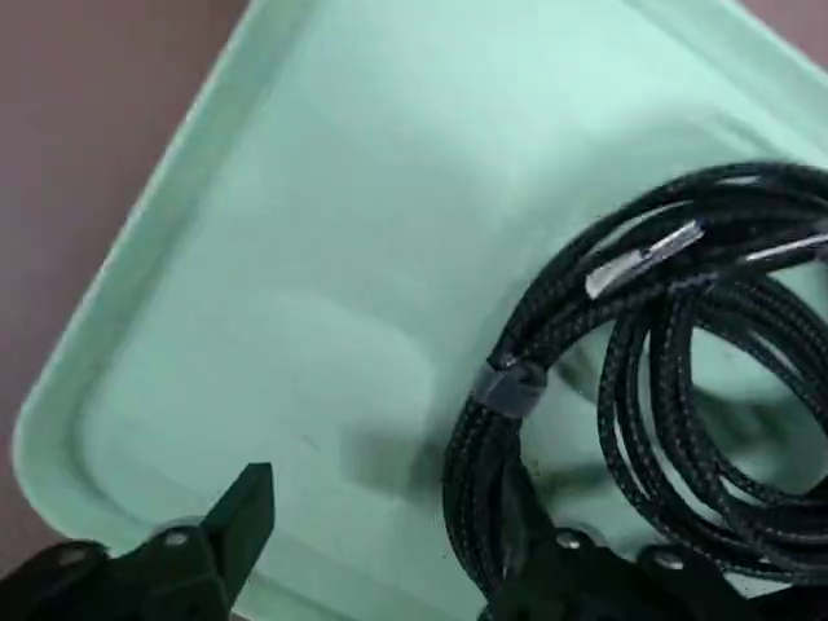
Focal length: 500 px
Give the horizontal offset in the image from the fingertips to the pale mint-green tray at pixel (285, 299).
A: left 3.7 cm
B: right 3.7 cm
A
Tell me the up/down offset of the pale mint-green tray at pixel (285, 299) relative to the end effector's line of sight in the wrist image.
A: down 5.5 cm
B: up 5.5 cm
B
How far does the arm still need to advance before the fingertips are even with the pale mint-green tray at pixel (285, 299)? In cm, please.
2.1 cm
